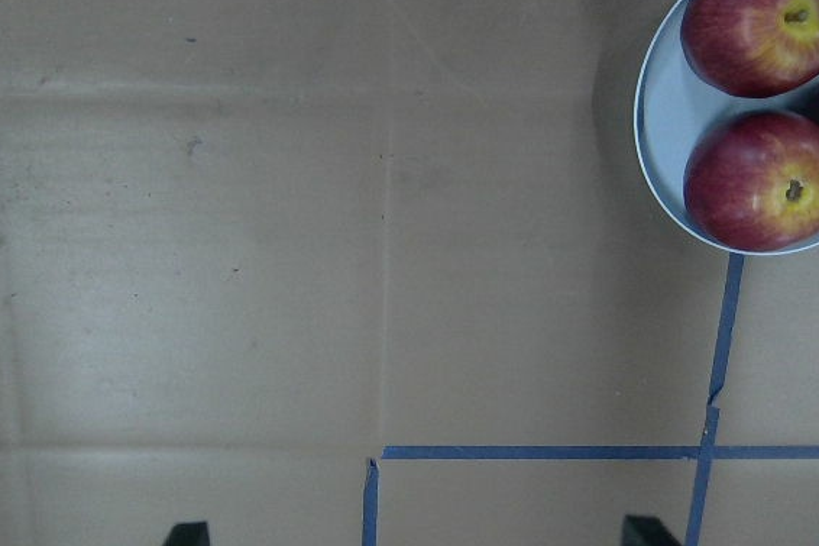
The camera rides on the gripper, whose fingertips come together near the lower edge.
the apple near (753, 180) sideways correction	Right: 19.8 cm.
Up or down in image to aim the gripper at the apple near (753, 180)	Up.
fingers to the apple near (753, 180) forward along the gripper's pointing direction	21.6 cm.
